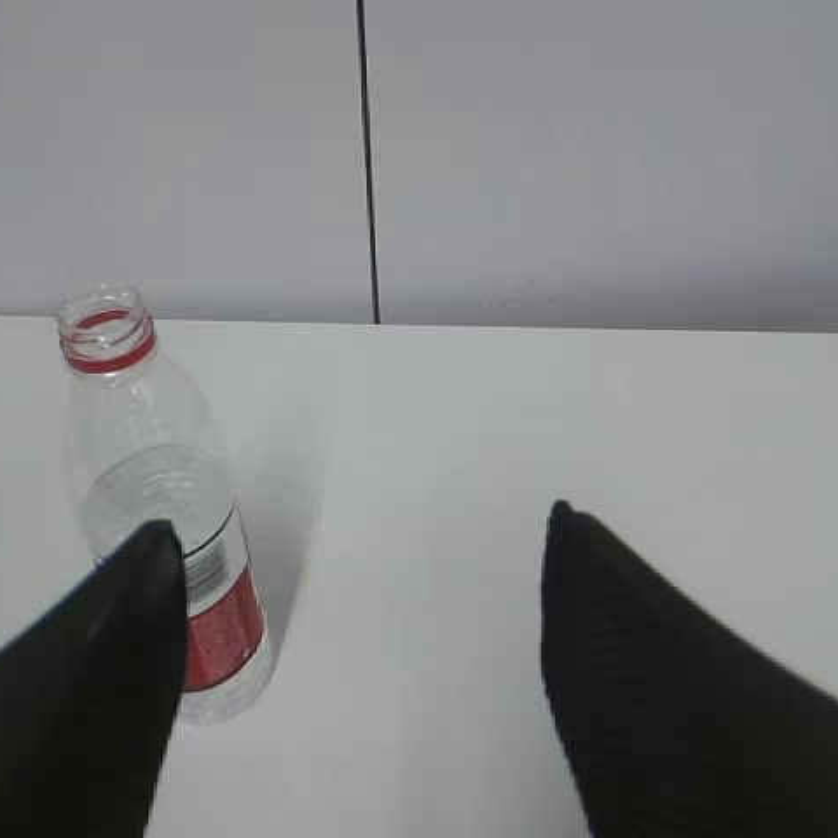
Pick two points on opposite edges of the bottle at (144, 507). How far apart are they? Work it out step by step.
Physical size ≈ 5.6 cm
Opposite edges: (83, 529), (233, 477)
Size in the image = √((233 − 83)² + (529 − 477)²) = 159 px
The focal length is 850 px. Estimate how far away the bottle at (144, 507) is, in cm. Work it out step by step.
Depth = focal length × physical size ÷ size in the image = 850 × 5.6 ÷ 159 = 29.9 cm
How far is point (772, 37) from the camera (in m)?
0.52
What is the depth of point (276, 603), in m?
0.46
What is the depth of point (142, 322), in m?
0.29
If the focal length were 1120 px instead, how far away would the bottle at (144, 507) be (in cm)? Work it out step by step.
Depth = focal length × physical size ÷ size in the image = 1120 × 5.6 ÷ 159 = 39.4 cm
